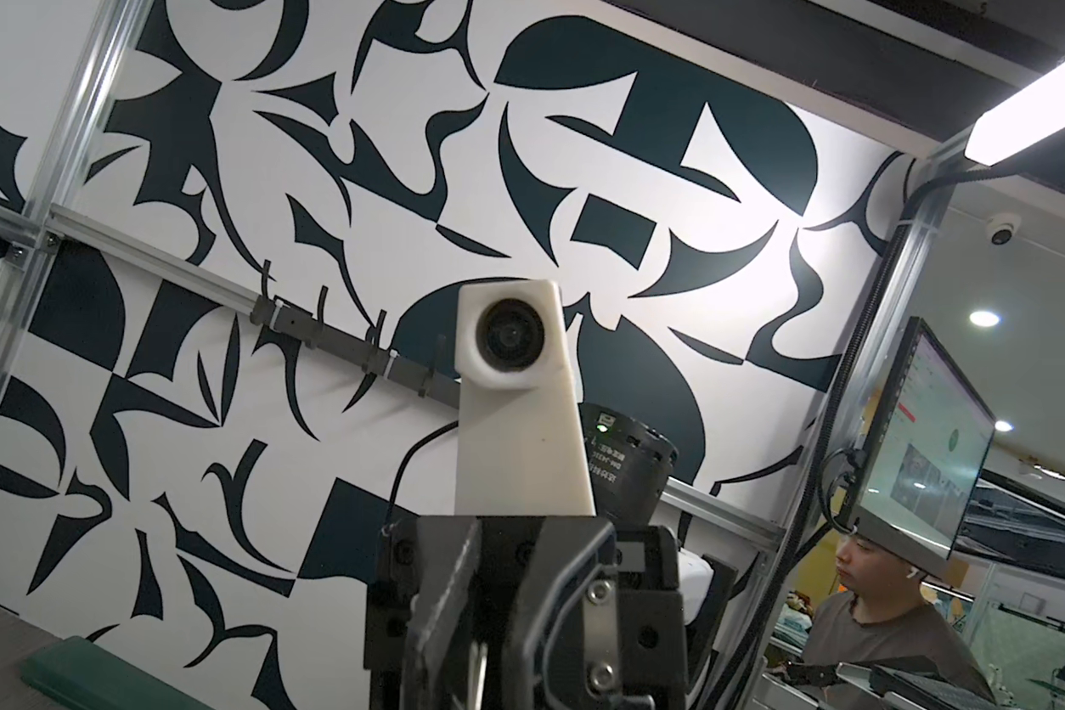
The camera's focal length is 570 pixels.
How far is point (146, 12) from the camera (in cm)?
75.2
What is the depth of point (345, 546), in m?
0.740
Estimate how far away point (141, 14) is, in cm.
74.9
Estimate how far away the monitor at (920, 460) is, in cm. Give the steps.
True size ≈ 20.3 cm
Edges: (889, 549), (955, 364)
Apparent size = √((955 - 889)² + (549 - 364)²) = 196 px
Depth = focal length × true size / apparent size = 570 × 20.3 / 196 = 59.0 cm
